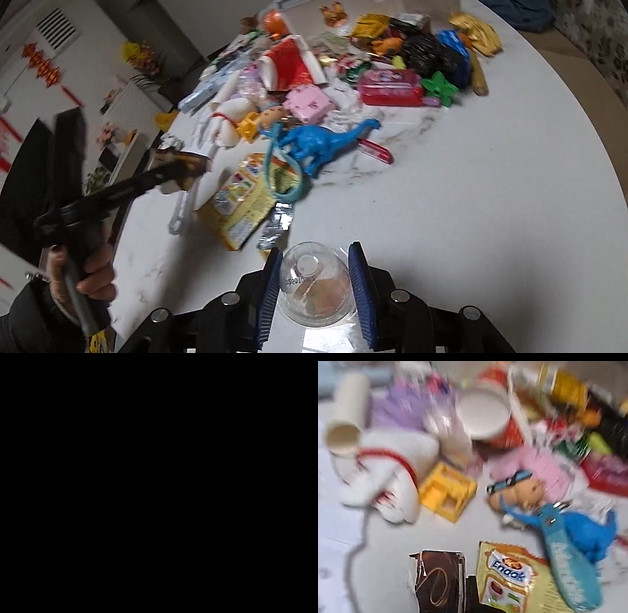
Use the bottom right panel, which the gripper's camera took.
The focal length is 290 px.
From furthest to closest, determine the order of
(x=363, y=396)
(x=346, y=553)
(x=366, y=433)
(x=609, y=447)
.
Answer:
(x=609, y=447)
(x=363, y=396)
(x=366, y=433)
(x=346, y=553)

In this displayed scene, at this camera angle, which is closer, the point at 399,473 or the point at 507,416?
the point at 399,473

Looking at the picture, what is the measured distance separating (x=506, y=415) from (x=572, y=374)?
0.836 feet

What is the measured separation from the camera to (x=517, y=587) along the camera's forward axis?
19.0 cm

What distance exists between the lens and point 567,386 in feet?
1.134

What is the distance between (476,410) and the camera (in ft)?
0.819

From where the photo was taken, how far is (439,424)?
23.7cm

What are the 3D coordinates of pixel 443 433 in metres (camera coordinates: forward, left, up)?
(0.238, 0.024, 0.045)

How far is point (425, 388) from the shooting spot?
250 mm

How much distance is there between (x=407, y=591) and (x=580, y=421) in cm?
27.7

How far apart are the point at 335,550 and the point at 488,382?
7.29 inches

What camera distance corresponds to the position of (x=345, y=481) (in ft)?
0.739

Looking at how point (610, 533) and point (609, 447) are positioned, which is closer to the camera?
point (610, 533)

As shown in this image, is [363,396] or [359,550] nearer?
[359,550]

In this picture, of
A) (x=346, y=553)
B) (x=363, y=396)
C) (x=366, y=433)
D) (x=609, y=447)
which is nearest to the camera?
(x=346, y=553)

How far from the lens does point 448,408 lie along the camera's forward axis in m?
0.246

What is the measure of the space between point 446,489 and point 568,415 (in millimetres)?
191

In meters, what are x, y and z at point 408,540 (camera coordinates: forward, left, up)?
(0.210, 0.049, -0.040)

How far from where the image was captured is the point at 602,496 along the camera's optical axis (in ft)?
0.986

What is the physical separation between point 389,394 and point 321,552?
0.508 ft

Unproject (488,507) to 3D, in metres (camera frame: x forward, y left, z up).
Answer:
(0.250, -0.013, -0.018)

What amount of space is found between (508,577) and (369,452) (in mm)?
136

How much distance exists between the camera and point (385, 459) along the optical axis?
0.680 ft
